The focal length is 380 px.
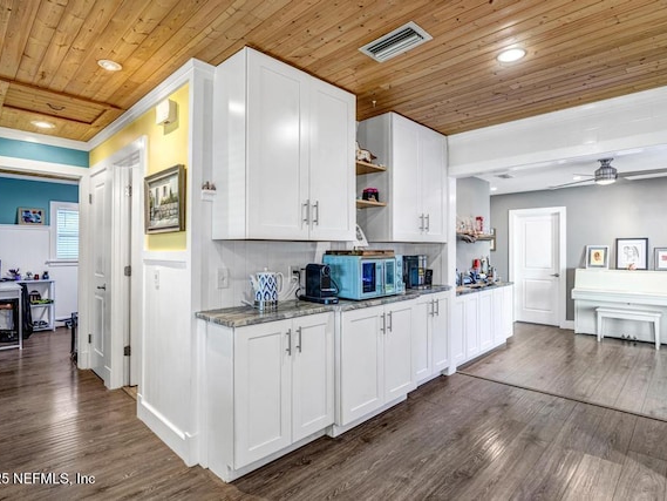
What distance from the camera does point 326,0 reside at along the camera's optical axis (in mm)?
1860

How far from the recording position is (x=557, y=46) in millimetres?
2248

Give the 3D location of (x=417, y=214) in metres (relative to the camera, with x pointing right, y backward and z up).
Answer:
(0.83, -3.67, 0.36)

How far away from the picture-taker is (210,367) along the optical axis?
238 centimetres

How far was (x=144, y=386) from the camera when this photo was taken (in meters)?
2.98

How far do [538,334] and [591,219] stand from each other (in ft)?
6.97

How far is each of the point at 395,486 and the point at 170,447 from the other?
5.01ft

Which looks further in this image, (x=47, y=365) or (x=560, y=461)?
(x=47, y=365)

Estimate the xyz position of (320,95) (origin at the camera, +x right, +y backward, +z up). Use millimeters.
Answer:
(-92, -2721, 1121)

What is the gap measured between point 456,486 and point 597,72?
2.86 m

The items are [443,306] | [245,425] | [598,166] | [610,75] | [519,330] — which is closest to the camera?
[245,425]

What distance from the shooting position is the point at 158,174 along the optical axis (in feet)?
9.03

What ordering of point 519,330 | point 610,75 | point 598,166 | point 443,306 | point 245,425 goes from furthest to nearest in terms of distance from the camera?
point 519,330, point 598,166, point 443,306, point 610,75, point 245,425

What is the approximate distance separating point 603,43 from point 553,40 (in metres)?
0.32

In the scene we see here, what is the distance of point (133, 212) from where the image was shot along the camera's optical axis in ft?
11.2

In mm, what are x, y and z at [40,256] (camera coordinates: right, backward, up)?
(-4798, -6219, -97)

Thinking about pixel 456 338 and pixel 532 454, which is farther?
pixel 456 338

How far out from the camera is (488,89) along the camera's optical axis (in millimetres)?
2874

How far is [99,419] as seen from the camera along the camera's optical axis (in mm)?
3004

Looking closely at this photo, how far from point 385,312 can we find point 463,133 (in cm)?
216

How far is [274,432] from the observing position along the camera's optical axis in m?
2.33

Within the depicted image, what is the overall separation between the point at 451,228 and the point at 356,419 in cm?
228

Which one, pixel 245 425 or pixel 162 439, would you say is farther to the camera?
pixel 162 439
